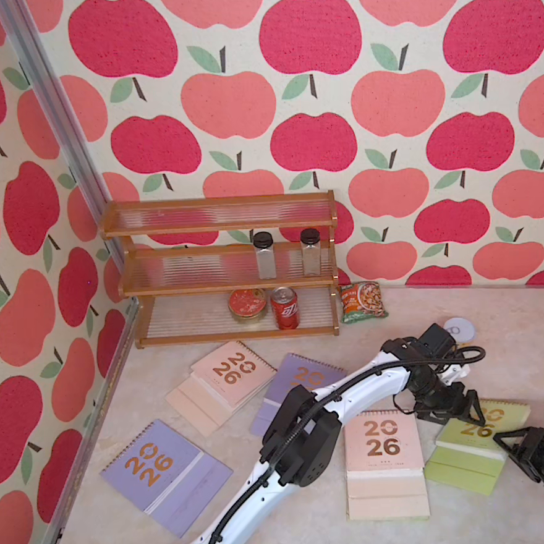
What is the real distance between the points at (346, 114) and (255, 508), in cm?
76.2
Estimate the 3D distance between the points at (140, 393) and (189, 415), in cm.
14.1
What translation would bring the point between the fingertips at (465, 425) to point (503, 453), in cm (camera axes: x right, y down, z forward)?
3.2, 2.5, -12.0
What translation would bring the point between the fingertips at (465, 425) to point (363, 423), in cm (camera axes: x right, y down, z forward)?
-20.9, -0.1, 1.2
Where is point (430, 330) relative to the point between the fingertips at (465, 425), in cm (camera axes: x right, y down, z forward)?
-9.2, -19.6, -8.8
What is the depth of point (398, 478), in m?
0.879
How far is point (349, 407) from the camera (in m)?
0.664
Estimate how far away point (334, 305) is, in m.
1.171
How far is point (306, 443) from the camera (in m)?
0.642
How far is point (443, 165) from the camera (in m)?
1.013
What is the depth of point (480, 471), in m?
0.832
